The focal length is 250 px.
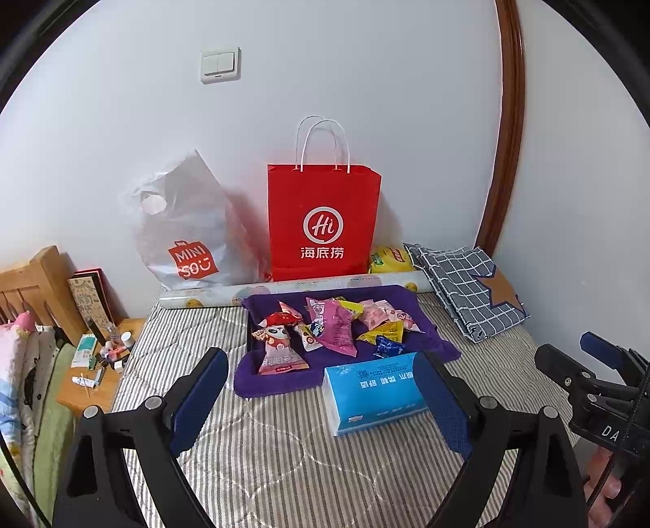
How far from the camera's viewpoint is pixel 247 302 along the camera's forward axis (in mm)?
471

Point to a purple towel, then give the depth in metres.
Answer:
(422,325), 0.442 metres

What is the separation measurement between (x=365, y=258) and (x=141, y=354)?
20.66 inches

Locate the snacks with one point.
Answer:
(333, 329)

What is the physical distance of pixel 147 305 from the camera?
673 millimetres

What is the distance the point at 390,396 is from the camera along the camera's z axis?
288mm

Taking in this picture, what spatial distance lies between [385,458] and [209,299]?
0.438 m

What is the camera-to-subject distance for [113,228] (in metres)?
0.510

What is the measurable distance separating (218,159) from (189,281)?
28.3 cm

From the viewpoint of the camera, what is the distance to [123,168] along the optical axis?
43.1cm

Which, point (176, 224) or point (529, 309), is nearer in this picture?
point (176, 224)

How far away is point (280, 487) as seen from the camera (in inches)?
8.78

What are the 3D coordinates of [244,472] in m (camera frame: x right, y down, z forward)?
(-0.095, 0.238, 0.235)

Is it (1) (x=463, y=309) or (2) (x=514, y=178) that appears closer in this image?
(1) (x=463, y=309)

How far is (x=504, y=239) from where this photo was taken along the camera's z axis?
644 millimetres

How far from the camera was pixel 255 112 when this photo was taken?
440mm

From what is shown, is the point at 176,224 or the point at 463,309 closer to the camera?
the point at 176,224

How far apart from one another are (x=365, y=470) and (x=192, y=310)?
0.455m

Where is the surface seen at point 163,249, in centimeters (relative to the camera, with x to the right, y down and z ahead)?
(-32.6, -6.8, 44.1)

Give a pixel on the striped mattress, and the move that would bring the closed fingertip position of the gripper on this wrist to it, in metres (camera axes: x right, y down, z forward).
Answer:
(284, 466), offset (-0.045, 0.197, 0.118)

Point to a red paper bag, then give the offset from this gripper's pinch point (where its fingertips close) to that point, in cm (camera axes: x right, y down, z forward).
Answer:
[322,221], offset (0.5, -16.2, 38.1)
